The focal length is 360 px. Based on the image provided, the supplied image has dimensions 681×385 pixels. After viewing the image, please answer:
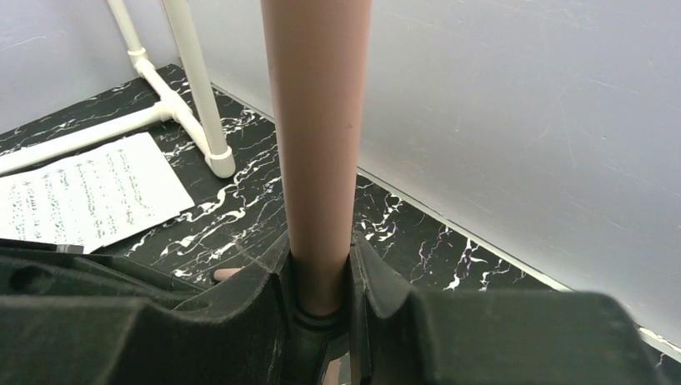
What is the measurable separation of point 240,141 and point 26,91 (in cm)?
39.0

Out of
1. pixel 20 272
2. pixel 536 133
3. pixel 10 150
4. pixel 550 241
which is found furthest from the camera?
pixel 10 150

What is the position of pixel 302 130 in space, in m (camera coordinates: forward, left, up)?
(0.075, 0.008, 0.013)

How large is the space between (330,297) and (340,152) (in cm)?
5.6

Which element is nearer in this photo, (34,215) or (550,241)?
(550,241)

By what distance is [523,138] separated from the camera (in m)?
0.404

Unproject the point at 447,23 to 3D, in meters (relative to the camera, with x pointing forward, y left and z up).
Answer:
(0.393, -0.116, 0.184)

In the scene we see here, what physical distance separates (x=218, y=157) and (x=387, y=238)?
0.265 metres

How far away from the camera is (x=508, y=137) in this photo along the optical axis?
0.415 meters

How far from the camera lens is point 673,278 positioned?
37.8 centimetres

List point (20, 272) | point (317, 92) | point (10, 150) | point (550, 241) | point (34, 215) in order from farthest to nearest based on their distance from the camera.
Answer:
point (10, 150)
point (34, 215)
point (550, 241)
point (20, 272)
point (317, 92)

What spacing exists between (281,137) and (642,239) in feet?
1.482

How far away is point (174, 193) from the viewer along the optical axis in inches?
20.82

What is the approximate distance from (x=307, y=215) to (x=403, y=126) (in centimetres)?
43.3

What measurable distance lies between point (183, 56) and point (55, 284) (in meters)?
0.359

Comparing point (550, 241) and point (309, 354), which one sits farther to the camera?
point (550, 241)

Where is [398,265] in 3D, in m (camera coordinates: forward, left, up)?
(0.464, -0.074, -0.094)

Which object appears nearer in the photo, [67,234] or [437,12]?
[437,12]

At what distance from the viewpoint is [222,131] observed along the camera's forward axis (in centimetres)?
49.9

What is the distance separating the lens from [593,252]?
1.378 feet

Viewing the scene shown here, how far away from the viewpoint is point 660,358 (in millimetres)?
395

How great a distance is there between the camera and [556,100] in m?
0.362

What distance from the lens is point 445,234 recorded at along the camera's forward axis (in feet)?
1.640
